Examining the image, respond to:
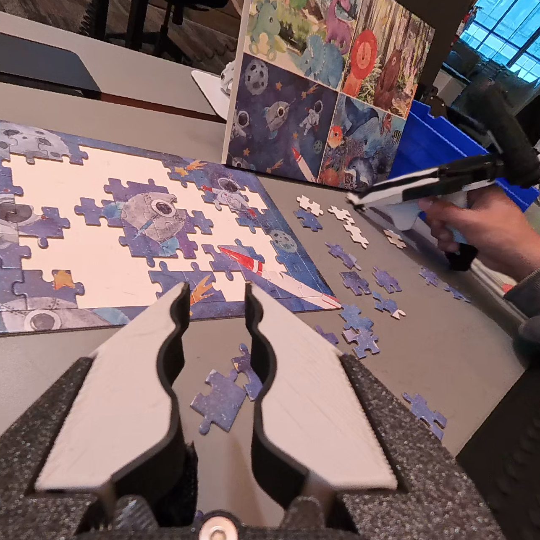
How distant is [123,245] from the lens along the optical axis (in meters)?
0.247

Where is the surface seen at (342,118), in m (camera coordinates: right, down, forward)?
(0.089, -0.192, 0.500)

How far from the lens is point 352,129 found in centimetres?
51.9

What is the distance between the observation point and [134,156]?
340mm

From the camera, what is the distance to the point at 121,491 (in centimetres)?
5.5

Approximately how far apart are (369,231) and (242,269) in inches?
9.83

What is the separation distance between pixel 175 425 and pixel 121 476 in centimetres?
1.5

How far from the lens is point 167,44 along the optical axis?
2.352 metres

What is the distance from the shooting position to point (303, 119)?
46.1 centimetres

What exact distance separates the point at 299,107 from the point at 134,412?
446 mm

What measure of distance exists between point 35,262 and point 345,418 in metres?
0.212

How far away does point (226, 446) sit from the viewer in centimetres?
17.8

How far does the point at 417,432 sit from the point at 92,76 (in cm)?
49.5

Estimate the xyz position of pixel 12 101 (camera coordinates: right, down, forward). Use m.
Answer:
(-0.235, -0.150, 0.302)

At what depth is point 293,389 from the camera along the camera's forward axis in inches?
3.19

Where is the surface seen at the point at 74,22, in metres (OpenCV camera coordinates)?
(-1.341, -1.642, 2.388)

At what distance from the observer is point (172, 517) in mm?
139
